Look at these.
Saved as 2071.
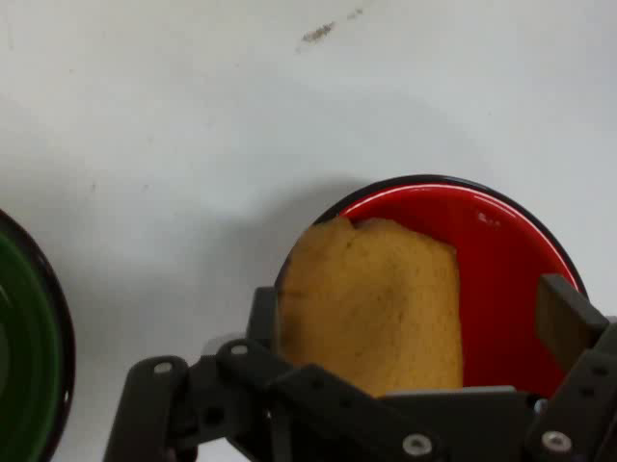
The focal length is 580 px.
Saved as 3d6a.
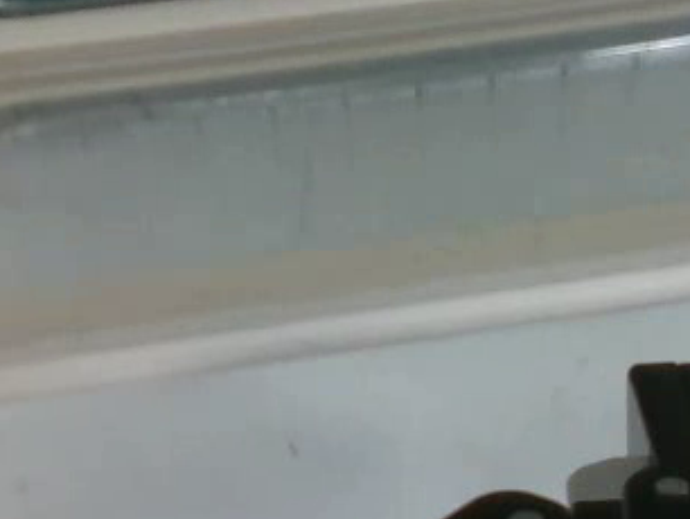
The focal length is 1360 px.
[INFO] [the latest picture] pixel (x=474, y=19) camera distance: 434 mm
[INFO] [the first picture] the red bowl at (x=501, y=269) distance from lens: 271 mm
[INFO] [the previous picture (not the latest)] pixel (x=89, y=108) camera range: 291 mm
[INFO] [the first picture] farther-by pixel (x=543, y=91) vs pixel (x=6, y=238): 81 mm
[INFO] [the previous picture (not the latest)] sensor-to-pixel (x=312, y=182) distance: 309 mm
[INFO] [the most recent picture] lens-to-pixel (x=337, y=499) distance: 401 mm
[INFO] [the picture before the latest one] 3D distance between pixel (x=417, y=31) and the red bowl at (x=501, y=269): 149 mm
